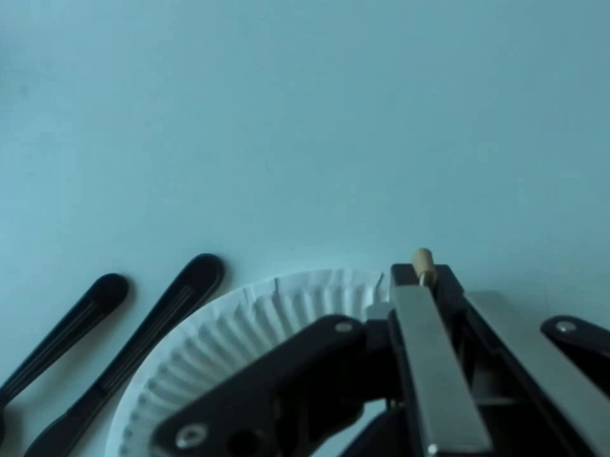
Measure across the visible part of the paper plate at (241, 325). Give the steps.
Actual size ≈ 12.9 cm
Opposite edges: (112, 421), (352, 270)
Size in the image = √((352 - 112)² + (421 - 270)²) = 284 px
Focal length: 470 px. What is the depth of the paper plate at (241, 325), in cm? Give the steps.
Distance = focal length × actual size / size in the image = 470 × 12.9 / 284 = 21.3 cm
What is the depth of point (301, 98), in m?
0.21
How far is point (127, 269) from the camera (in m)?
0.23
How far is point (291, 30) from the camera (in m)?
0.21
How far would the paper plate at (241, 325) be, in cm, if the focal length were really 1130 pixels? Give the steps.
Distance = focal length × actual size / size in the image = 1130 × 12.9 / 284 = 51.3 cm
